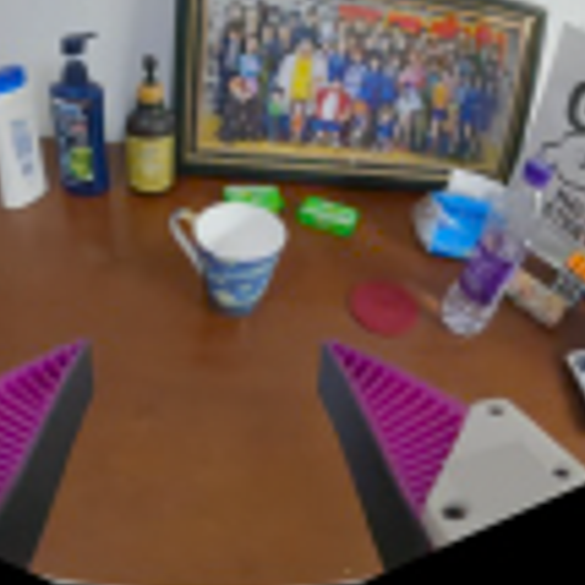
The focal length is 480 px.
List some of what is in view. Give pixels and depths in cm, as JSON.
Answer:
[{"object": "yellow bottle", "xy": [144, 128], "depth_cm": 59.1}, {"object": "blue cap", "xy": [538, 172], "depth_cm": 43.0}, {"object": "round wooden table", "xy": [199, 379], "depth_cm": 48.5}, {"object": "dark blue bottle", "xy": [79, 117], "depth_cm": 55.2}, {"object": "white bottle", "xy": [13, 133], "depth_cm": 52.2}]

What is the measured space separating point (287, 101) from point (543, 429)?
587mm

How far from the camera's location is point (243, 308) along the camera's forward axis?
0.534 m

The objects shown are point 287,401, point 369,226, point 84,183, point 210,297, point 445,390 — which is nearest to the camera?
point 287,401

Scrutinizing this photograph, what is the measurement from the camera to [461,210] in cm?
63.1

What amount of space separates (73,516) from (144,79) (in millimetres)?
532

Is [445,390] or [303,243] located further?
[303,243]

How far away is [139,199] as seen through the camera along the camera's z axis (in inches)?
26.19

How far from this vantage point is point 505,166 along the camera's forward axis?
78.3cm

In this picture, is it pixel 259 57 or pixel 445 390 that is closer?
pixel 445 390

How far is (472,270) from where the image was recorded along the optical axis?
52.7 cm

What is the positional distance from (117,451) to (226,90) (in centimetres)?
51.8

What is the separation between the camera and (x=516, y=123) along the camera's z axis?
734 mm

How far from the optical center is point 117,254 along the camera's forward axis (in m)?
0.585

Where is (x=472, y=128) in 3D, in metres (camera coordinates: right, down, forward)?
(0.316, -0.257, 0.739)

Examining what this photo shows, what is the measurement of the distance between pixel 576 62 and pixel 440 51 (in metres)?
0.231

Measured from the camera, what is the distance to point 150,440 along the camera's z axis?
42.6 centimetres

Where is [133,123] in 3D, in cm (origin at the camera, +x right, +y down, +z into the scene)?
(-21.3, -22.5, 59.0)
